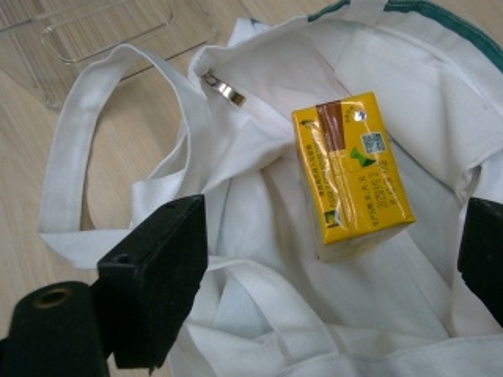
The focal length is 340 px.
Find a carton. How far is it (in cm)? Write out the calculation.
Pixel: (352, 175)
Endpoints: (334, 102), (369, 232)
Size in pixels = sqrt((369 - 334)**2 + (232 - 102)**2) = 135 px
Real size ~ 6.1 cm
Depth = focal length * real size / size in pixels = 340 * 6.1 / 135 = 15.4 cm
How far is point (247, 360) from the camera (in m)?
0.181
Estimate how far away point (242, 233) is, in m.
0.239
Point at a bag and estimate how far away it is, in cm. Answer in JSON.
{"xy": [472, 118], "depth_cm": 21.8}
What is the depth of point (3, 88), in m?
0.273
